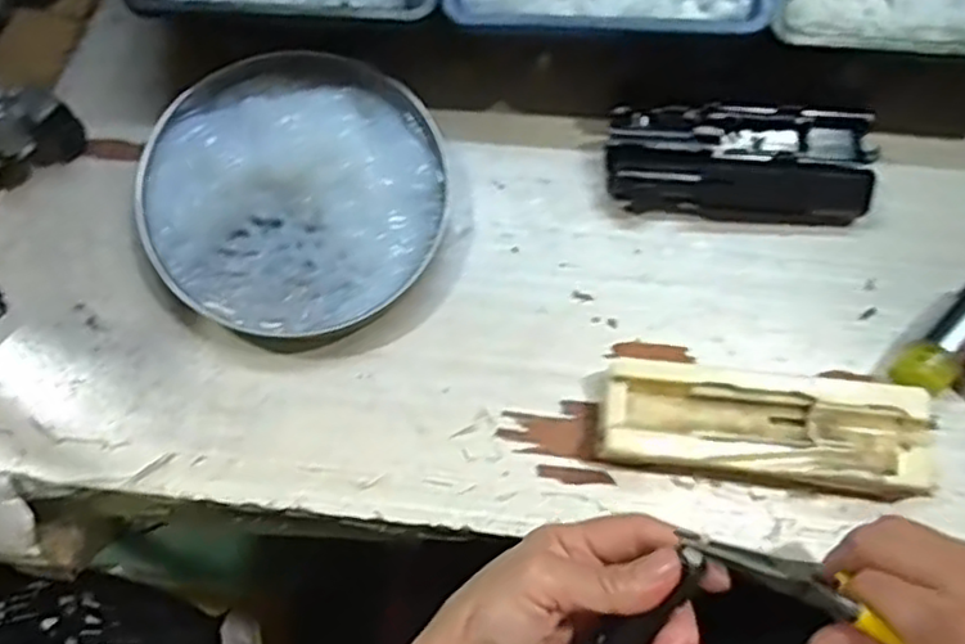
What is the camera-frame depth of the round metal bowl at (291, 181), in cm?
39.3
